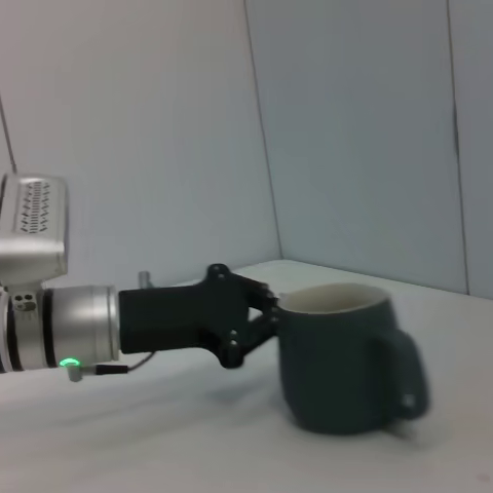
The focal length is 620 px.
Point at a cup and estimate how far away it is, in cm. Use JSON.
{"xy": [351, 369], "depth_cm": 41.9}
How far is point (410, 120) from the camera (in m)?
0.724
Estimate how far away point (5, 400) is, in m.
0.578
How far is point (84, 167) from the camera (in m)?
0.880
